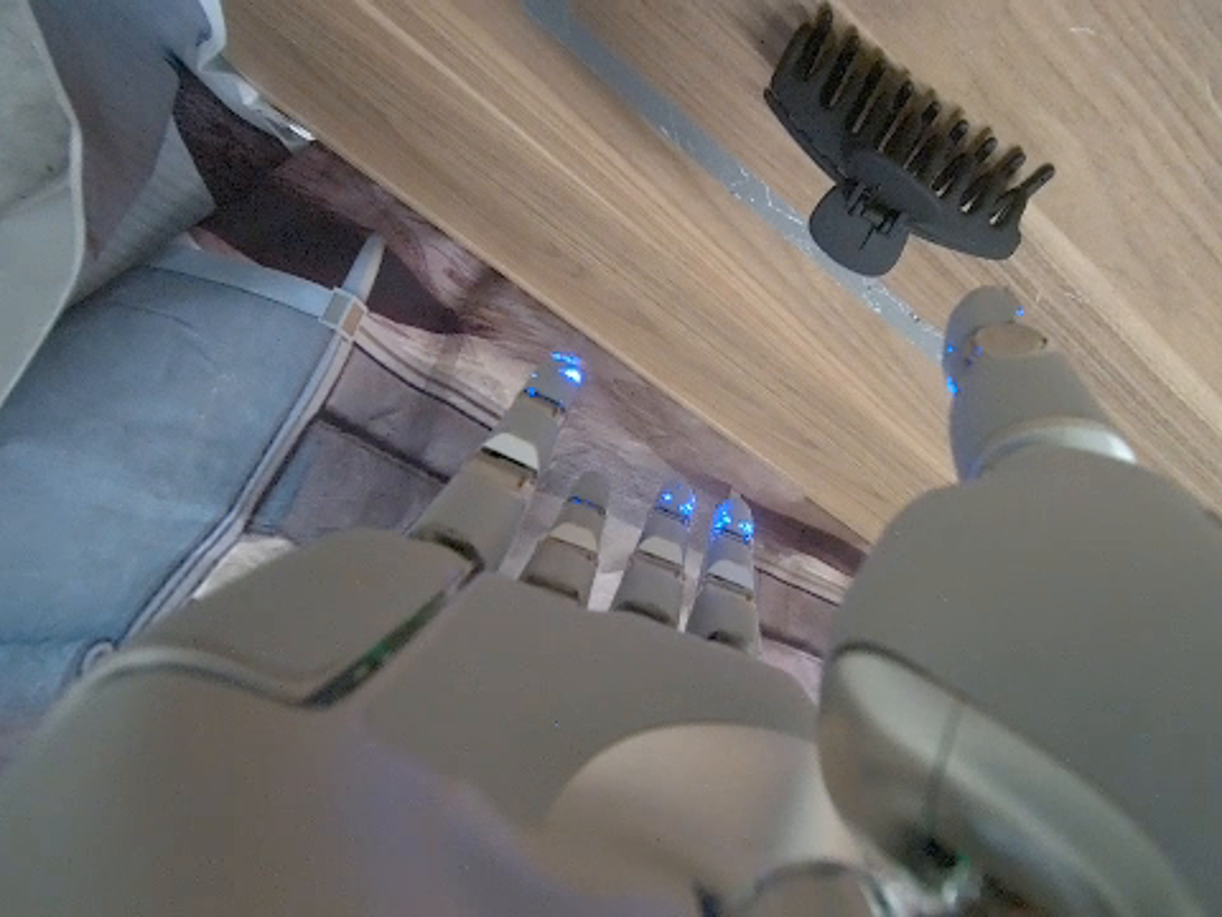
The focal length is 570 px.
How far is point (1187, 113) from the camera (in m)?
0.184
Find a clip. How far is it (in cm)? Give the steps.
Pixel: (910, 156)
Opposite edges: (769, 88), (1004, 258)
Size in the image = sqrt((1004 - 769)**2 + (258 - 88)**2) = 290 px
Actual size ~ 10.8 cm
Distance = focal length * actual size / size in the image = 570 * 10.8 / 290 = 21.2 cm
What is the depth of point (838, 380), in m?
0.394
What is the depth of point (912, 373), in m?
0.350
